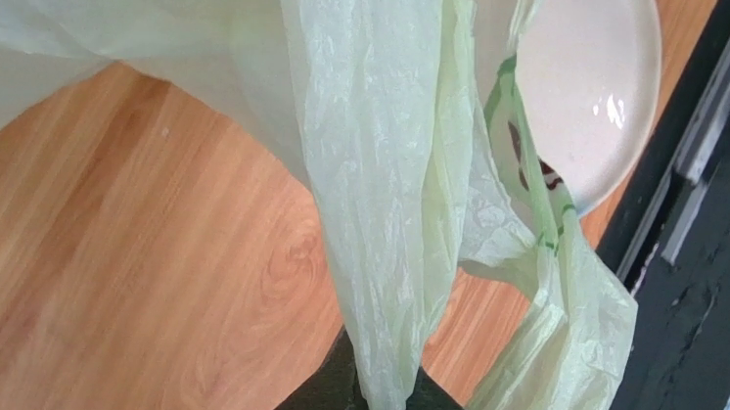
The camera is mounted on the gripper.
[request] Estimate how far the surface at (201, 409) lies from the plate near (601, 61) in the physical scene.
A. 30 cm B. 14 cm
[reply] A
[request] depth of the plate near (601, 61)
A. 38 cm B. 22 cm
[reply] A
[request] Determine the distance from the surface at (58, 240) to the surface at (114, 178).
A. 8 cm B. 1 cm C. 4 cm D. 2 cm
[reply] C
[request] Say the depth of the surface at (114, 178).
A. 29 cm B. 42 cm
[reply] A
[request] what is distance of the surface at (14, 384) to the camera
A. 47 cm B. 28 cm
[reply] B
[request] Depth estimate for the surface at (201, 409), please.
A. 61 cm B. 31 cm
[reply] B
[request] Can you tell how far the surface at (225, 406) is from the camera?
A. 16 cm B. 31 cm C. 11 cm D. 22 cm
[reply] B
